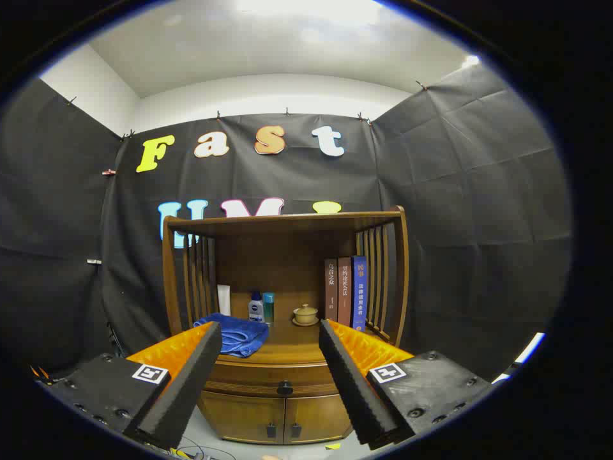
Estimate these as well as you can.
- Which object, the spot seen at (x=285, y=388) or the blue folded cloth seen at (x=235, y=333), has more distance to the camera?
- The blue folded cloth.
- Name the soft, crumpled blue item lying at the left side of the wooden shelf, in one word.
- Towel
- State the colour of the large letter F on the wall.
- Bright yellow
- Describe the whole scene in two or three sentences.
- A wooden cabinet with an open shelf stands against walls covered in black sheeting, with large colourful letters stuck up behind it. The shelf holds a blue cloth, some bottles, a small lidded pot and a few upright books. Two dark gripper fingers with orange parts and square markers reach in from the bottom of the view.
